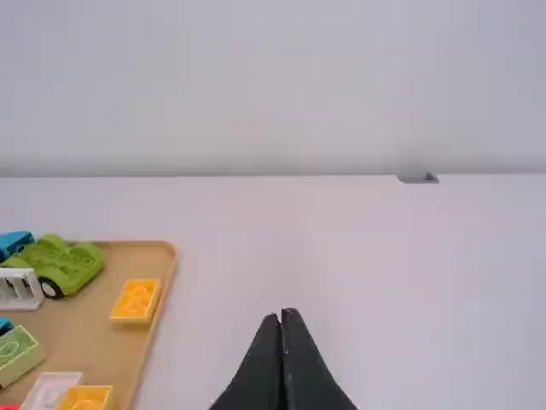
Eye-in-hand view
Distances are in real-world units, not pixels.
1. Length of the straight line joining pixel [260, 114] and pixel [285, 133]? No need to be exact. Spell it out.
Five centimetres
2. Is it pixel [508, 336] or pixel [27, 20] that's farther from the camera?
Pixel [27, 20]
3. What's the distance to pixel [121, 60] from the camera position? No need to be exact. Spell it out.
Forty-eight centimetres
4. Is the distance from the camera to pixel [491, 52] smaller than the distance from the camera to pixel [483, 264]?
No
5. Range to pixel [285, 133]? No need to be exact. Spell it out.
Fifty-five centimetres
6. What's the camera's distance to pixel [260, 114]? No need to be exact. Spell it out.
Fifty-four centimetres
